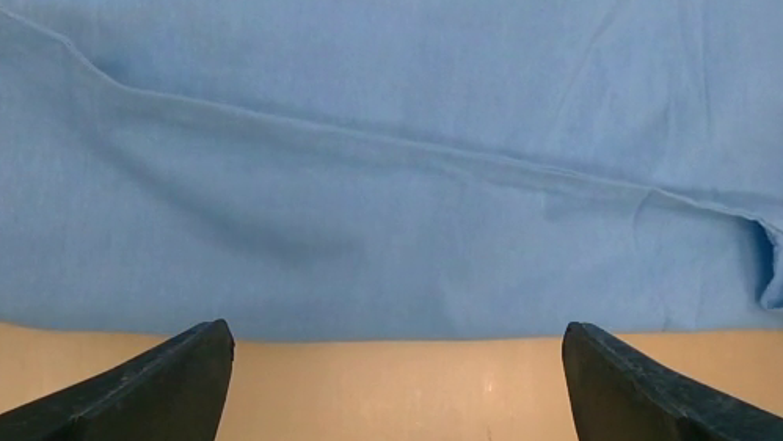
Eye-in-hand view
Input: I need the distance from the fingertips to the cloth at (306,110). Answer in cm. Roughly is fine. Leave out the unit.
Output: 13
